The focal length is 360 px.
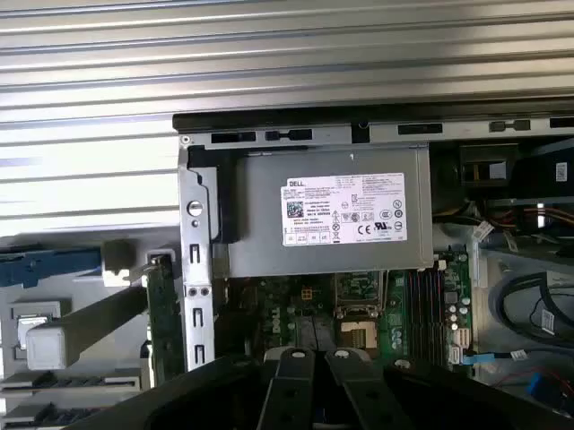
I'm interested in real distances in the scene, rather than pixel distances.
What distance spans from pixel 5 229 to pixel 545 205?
558 millimetres

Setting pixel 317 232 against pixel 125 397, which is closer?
pixel 317 232

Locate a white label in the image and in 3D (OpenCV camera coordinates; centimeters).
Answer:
[343,209], at (3.5, -0.6, 22.2)

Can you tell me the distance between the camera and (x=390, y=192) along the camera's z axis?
0.222m

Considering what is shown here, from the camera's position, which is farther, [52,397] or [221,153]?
[52,397]

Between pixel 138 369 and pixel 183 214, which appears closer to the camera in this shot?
pixel 183 214

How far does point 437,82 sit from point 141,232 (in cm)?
35.1

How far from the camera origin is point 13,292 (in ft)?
1.233

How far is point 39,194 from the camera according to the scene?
0.382 m

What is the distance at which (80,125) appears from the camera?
1.247ft

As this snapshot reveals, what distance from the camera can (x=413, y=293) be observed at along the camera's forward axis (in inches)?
14.22

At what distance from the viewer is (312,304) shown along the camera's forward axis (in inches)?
14.39

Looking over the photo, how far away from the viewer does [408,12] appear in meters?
0.367

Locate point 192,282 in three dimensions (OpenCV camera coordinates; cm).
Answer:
(-5.6, 3.8, 20.9)

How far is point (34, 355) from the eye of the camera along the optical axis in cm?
23.9

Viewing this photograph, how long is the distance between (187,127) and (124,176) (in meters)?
0.206

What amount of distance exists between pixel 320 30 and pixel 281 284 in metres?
0.269

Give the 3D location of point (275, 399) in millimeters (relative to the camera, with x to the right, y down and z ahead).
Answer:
(-3, 42, 83)
